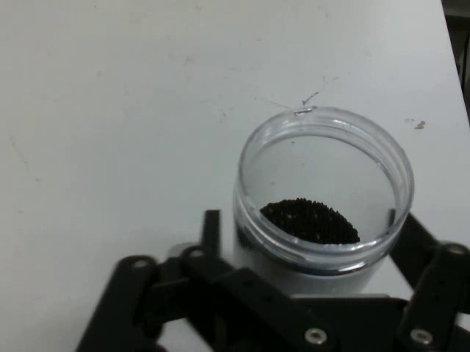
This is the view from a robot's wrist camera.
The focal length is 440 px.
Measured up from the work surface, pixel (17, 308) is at 0 centimeters.
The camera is 31 centimeters above the work surface.
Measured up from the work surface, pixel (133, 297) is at 19 centimeters.
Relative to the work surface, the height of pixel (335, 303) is 19 centimeters.
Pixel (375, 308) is 19 centimeters above the work surface.
